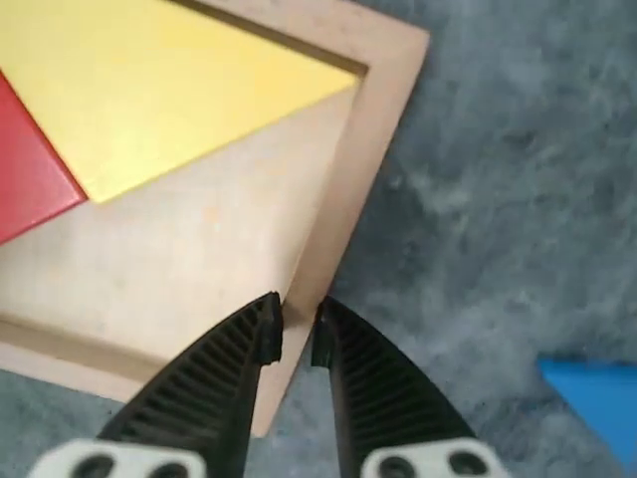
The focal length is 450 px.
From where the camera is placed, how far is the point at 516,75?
106mm

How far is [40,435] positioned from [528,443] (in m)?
0.171

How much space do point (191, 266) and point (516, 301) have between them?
0.096 meters

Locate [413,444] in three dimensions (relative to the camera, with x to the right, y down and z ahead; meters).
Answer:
(0.015, 0.037, 0.080)

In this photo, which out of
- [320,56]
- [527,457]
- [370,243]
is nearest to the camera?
[320,56]

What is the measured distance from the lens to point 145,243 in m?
0.127

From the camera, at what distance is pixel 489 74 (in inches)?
4.16

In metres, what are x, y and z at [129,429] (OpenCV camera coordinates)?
(-0.035, 0.034, 0.080)

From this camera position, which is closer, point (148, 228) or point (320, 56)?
point (320, 56)

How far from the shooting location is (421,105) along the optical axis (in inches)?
4.28

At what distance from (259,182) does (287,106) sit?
2.2 centimetres

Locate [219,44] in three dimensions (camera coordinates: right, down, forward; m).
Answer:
(-0.025, -0.045, 0.104)

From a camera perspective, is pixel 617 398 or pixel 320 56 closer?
pixel 320 56

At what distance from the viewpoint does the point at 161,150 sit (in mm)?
114

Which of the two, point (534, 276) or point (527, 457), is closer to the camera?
point (534, 276)

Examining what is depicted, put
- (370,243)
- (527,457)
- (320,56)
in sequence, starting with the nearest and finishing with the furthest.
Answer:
(320,56)
(370,243)
(527,457)

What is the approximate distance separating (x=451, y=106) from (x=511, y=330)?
7.1cm

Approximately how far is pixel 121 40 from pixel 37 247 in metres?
0.064

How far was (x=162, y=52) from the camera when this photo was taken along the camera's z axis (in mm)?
105

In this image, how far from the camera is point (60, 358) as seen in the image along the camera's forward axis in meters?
0.136

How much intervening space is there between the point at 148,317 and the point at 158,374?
0.161 feet

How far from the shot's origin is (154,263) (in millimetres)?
130

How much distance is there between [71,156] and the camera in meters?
0.114
